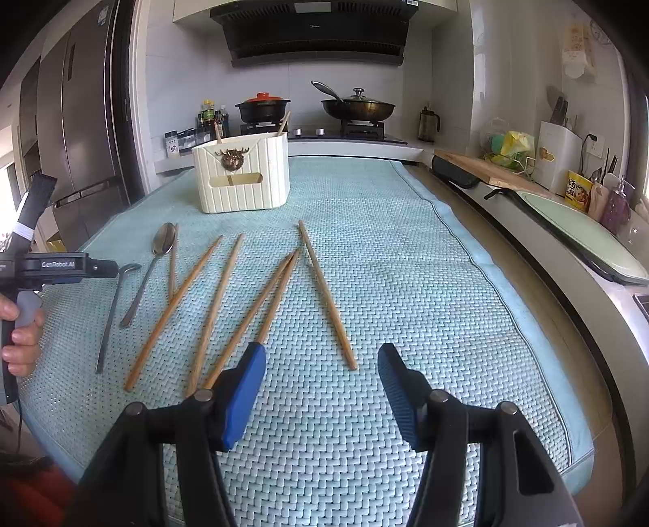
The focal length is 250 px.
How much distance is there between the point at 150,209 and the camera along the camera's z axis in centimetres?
46.4

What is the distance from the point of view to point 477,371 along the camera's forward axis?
0.533 feet

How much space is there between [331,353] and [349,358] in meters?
0.015

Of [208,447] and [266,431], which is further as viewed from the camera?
[266,431]

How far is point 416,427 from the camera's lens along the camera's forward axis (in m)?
0.064

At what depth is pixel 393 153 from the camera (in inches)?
29.02

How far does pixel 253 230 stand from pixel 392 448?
0.306 m

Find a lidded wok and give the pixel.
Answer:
(359,106)

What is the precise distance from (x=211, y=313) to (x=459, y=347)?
222 millimetres

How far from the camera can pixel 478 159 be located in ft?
1.931

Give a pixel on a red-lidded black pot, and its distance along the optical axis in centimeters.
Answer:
(263,108), 85.2 centimeters

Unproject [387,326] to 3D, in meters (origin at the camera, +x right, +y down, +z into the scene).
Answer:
(0.058, 0.039, 0.208)

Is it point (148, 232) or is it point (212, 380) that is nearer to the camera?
point (212, 380)

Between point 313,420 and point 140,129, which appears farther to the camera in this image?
point 140,129

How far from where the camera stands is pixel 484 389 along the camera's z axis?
0.149 m

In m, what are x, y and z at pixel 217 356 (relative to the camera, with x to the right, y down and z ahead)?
(-0.083, 0.061, 0.182)

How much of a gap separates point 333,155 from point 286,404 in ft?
2.590

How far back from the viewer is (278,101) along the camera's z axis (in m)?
0.858

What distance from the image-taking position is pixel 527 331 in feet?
0.619
